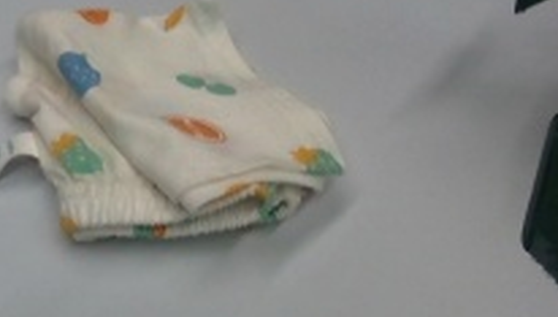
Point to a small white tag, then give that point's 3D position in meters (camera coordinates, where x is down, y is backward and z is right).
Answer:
(6, 155), at (-0.001, -0.247, -0.120)

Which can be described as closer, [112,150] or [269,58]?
[112,150]

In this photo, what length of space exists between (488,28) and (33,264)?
0.335 metres

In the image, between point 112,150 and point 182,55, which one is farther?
point 182,55

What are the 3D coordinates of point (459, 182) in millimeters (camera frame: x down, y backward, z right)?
(12, -296, 85)

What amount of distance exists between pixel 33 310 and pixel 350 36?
263 mm

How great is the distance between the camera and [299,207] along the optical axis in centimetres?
26.6

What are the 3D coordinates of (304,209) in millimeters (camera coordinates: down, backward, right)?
(23, -265, 10)

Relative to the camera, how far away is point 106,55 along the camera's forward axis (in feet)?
0.956

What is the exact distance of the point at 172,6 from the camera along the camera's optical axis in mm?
386

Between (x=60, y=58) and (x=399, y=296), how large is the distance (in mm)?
184

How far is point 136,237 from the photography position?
0.237 meters

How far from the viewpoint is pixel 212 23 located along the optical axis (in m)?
0.342

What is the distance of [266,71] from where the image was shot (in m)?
0.344

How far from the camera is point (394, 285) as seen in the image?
0.793 feet

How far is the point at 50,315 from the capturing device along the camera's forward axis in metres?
0.203

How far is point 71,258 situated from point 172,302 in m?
0.044

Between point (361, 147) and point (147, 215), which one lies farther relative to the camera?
point (361, 147)
